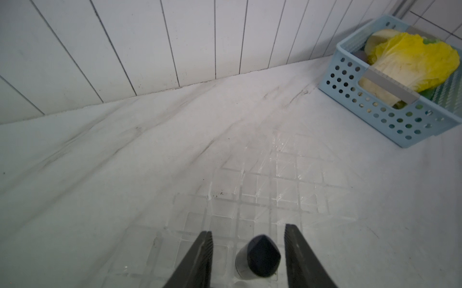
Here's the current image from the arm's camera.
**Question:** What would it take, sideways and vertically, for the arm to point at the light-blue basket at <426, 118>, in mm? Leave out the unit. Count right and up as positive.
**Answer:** (272, 14)

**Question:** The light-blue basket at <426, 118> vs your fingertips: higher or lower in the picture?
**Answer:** higher

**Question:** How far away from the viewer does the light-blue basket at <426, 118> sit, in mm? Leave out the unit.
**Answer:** 236

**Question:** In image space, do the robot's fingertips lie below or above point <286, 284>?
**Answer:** above

